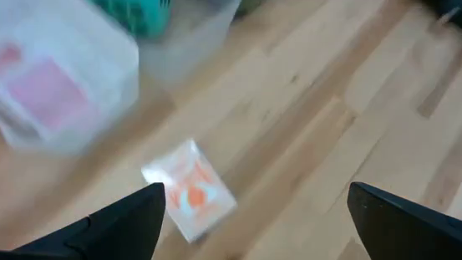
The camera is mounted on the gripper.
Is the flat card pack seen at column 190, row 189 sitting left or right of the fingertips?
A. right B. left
B. left
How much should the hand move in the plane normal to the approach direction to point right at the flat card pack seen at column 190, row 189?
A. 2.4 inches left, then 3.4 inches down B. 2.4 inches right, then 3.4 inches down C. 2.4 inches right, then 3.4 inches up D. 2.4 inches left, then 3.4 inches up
A. 2.4 inches left, then 3.4 inches down
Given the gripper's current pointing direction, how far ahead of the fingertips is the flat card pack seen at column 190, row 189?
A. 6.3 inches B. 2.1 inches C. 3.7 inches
A. 6.3 inches
